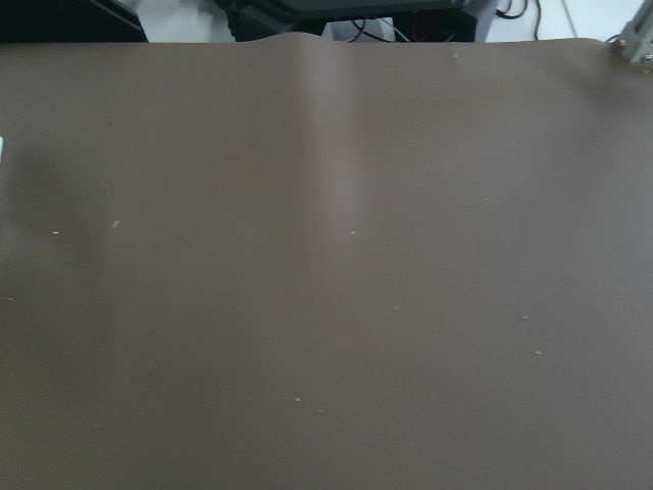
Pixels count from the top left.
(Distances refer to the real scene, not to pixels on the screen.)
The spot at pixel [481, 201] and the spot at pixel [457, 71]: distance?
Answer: 5.5 inches
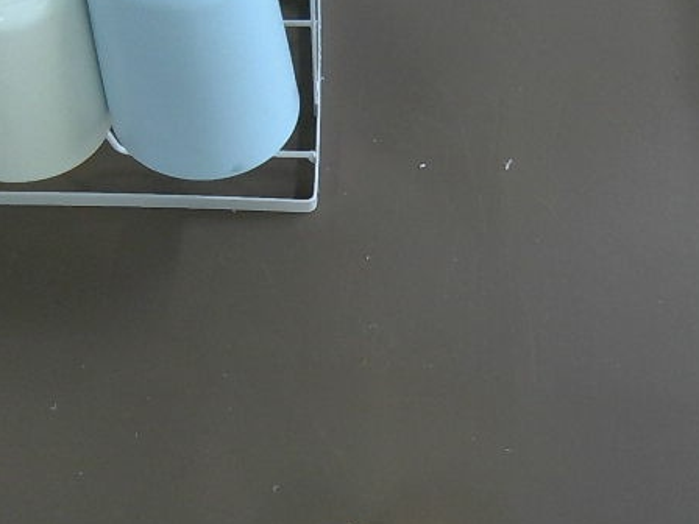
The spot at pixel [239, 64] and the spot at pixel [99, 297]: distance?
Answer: 6.5 inches
